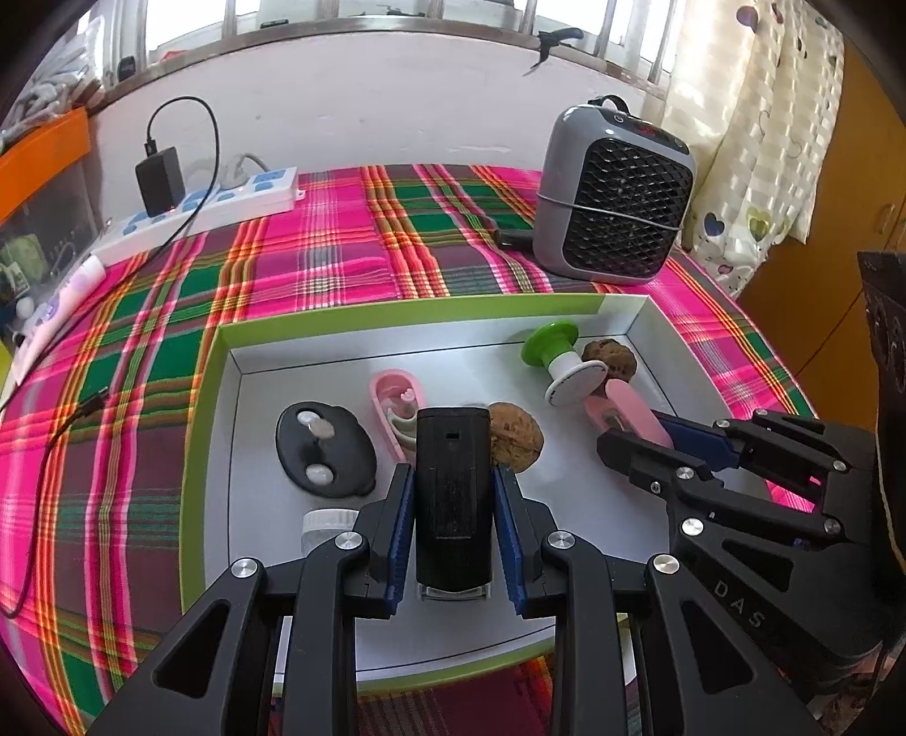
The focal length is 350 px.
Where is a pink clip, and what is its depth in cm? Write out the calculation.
Location: (397, 394)
Edges: (380, 421), (424, 406)
Size in the image = √((424 − 380)² + (421 − 406)²) = 46 px
True size ≈ 1.9 cm
Depth = focal length × true size / size in the image = 350 × 1.9 / 46 = 14.5 cm
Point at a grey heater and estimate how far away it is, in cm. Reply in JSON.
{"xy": [615, 192], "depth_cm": 18.2}
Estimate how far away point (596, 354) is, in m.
0.165
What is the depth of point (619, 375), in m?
0.162
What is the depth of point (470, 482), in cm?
10.8
